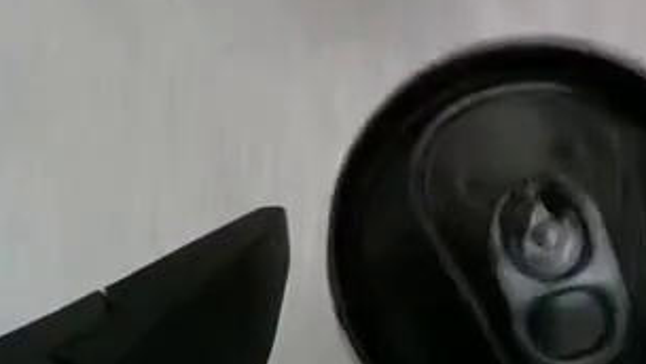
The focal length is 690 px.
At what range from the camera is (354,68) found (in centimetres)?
26.9

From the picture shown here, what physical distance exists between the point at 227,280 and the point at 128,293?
0.46 inches

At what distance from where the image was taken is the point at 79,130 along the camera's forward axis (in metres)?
0.28

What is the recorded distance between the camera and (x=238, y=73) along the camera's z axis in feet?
0.90

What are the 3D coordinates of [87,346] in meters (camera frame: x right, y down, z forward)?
(-0.021, 0.015, 0.069)

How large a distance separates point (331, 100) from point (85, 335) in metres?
0.20

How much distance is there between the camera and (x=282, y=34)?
277 mm

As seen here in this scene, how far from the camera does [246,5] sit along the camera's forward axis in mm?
283

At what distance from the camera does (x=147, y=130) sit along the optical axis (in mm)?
274

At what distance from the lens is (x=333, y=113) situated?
265mm

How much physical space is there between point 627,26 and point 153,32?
191mm

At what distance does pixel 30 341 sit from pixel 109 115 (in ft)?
0.72

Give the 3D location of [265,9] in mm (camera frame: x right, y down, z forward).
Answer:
(-22, -70, 281)

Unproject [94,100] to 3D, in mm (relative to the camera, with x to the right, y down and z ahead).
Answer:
(-86, -32, 281)

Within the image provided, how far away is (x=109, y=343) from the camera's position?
0.07m

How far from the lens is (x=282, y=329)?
0.25m

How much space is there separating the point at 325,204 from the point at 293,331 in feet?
0.15

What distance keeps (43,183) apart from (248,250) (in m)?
0.20
